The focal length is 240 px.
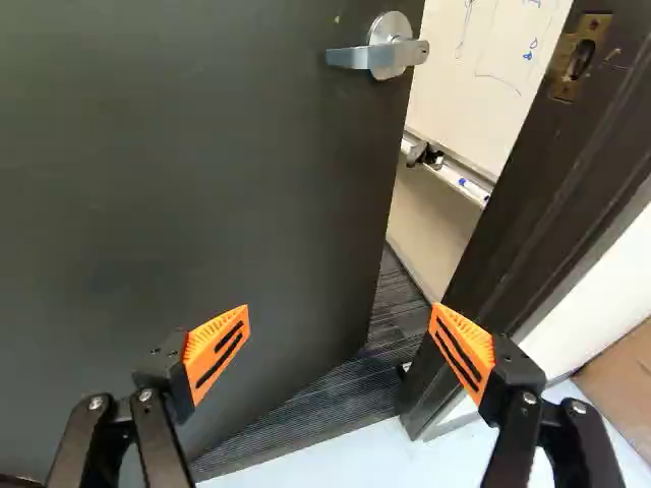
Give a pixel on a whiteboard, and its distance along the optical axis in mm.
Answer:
[499,71], 584 mm

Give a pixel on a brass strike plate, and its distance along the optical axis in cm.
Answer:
[566, 88], 23.4 cm

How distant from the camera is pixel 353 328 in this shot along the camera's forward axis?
87.0 centimetres

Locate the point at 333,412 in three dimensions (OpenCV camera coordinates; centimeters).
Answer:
(-0.5, 56.4, 85.4)

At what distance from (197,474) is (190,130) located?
3.186 feet

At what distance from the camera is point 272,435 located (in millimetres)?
805

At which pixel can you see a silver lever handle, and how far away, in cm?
[392, 50], 30.9 cm

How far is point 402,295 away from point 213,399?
3.040ft

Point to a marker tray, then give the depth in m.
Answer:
(463, 181), 0.735 m

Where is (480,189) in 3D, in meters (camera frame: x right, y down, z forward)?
(0.418, -0.185, 0.686)

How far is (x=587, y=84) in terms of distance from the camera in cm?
21.7

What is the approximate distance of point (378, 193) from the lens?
1.786 ft

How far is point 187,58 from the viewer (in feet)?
0.855

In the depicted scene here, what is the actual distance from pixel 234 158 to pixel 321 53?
187 millimetres

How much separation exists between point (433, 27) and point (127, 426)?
1.121 m

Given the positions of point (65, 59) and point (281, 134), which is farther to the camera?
point (281, 134)

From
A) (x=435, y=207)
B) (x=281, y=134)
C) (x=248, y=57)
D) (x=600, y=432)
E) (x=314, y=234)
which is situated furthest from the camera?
(x=435, y=207)

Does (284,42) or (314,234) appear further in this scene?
(314,234)

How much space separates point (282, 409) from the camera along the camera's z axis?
34.09 inches

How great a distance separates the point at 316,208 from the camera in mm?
475

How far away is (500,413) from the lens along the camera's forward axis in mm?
106
